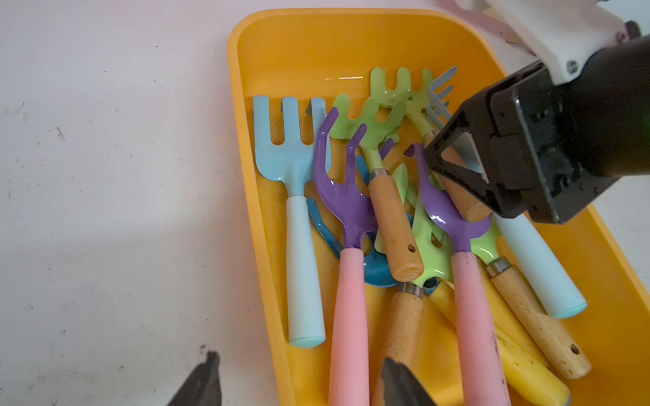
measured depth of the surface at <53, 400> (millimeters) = 202
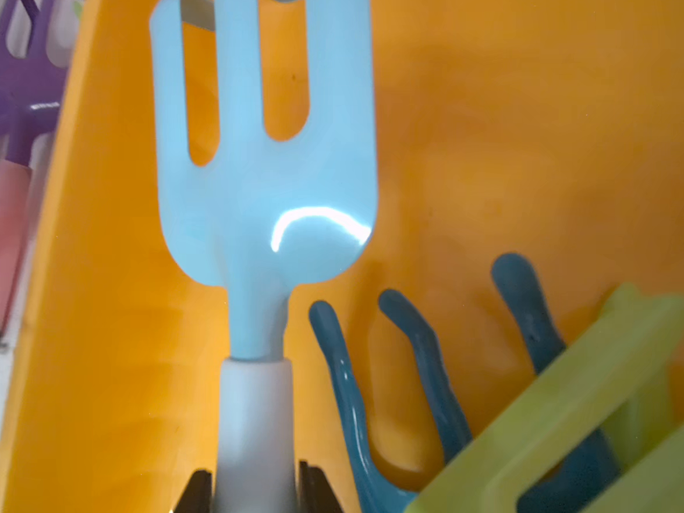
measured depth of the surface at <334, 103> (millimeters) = 83
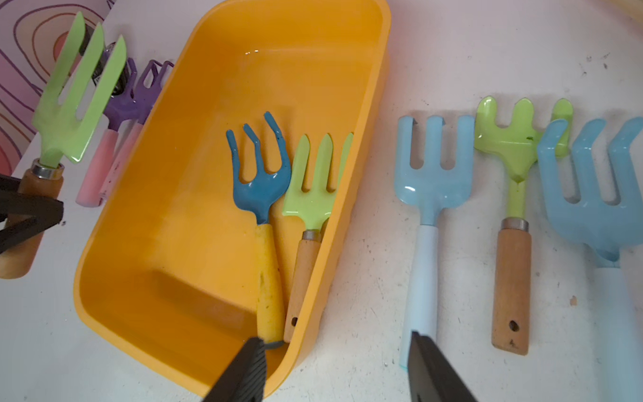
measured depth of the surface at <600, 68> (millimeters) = 259
